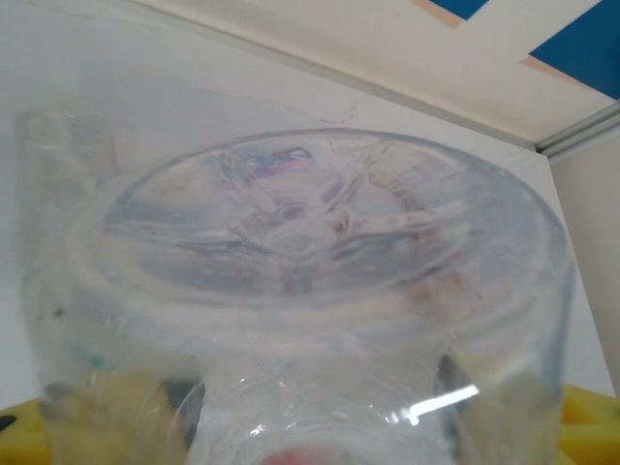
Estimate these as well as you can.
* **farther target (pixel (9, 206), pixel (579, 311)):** pixel (579, 311)
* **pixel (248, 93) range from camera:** 424 mm
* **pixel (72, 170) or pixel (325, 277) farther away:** pixel (325, 277)
